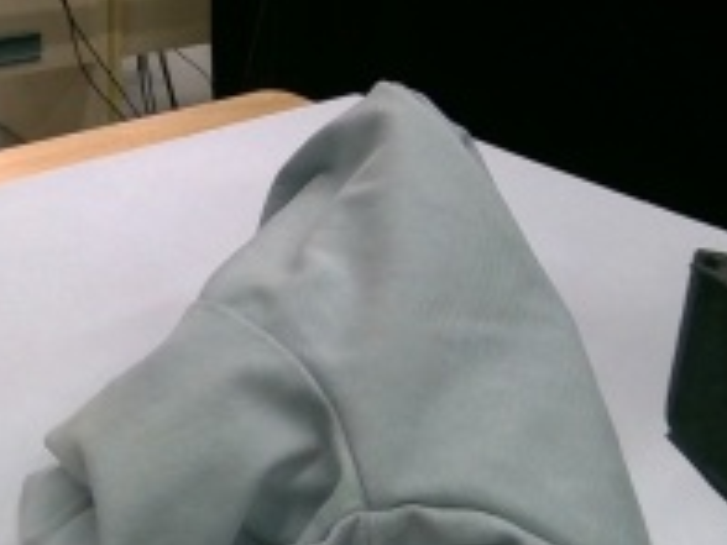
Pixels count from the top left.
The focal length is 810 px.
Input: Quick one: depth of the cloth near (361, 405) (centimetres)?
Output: It's about 21.0 cm away.
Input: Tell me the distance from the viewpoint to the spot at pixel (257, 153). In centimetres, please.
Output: About 59.6 cm.
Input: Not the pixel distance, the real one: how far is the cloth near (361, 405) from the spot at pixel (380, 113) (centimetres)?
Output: Looks like 11.0 cm.
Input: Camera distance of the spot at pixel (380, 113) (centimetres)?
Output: 27.6 cm.
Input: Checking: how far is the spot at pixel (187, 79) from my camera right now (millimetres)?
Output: The spot at pixel (187, 79) sits about 2206 mm away.
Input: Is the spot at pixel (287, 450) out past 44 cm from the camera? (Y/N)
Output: N
